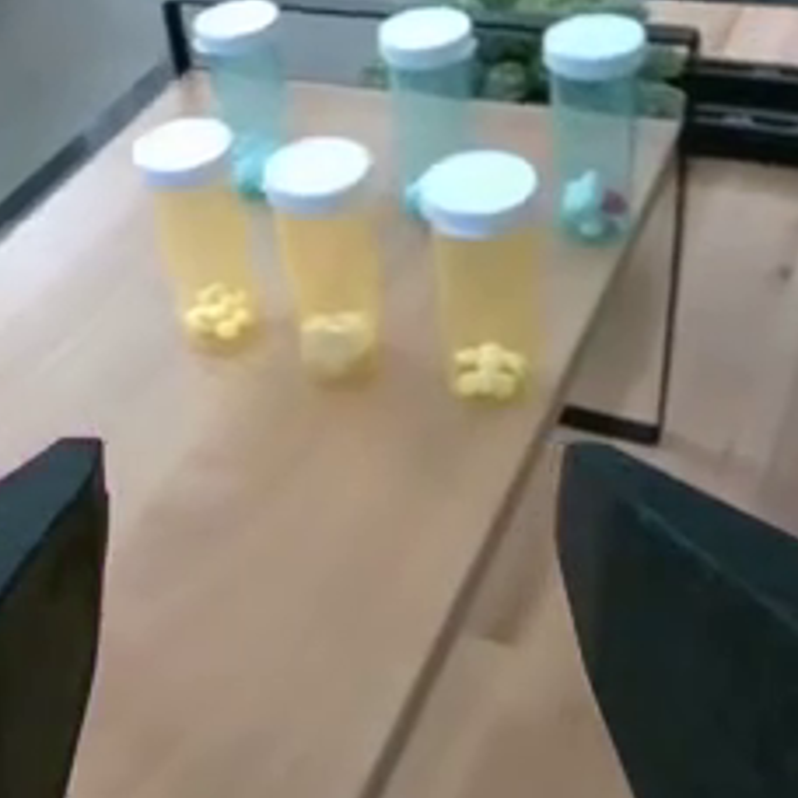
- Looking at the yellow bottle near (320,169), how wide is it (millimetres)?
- Maybe 23 millimetres.
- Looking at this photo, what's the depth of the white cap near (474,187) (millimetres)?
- About 260 millimetres.
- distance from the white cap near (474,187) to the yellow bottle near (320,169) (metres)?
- The distance is about 0.039 metres.
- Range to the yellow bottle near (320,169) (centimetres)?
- 27.7 centimetres or so.
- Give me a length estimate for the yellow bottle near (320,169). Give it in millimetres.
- I make the yellow bottle near (320,169) about 65 millimetres.
